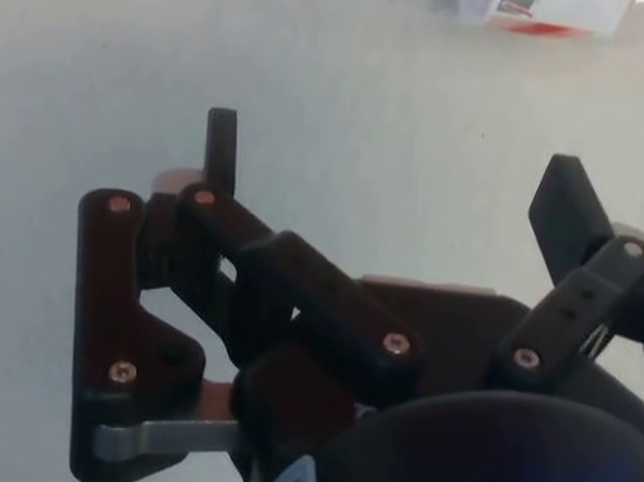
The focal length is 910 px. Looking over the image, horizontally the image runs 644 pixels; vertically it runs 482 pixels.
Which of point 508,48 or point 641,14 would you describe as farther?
point 508,48

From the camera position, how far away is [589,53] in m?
0.41

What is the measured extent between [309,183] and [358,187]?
0.080ft

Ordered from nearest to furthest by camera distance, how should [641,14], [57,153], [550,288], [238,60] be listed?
[641,14] < [238,60] < [57,153] < [550,288]

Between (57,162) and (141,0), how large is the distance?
0.09 meters

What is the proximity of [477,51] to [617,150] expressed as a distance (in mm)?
89

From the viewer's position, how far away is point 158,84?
16.06 inches

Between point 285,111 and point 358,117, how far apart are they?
0.111ft

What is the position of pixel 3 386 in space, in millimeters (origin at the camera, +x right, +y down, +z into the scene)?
(-188, 86, 529)

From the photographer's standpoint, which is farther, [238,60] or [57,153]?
[57,153]

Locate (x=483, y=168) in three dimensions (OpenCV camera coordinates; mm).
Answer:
(77, -35, 443)

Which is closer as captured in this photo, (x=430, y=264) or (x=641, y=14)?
(x=641, y=14)

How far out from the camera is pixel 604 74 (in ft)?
1.36

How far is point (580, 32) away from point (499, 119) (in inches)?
3.57

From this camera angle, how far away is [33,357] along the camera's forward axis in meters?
0.51

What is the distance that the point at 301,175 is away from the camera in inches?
17.38

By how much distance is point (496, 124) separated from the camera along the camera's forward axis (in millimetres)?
428

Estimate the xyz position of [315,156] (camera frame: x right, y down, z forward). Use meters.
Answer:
(-0.003, -0.040, 0.435)

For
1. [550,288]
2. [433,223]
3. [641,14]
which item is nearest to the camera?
[641,14]

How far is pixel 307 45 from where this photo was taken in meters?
0.40

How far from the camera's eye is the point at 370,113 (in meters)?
0.42

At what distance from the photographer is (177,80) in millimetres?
407

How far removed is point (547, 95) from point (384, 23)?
0.274 feet
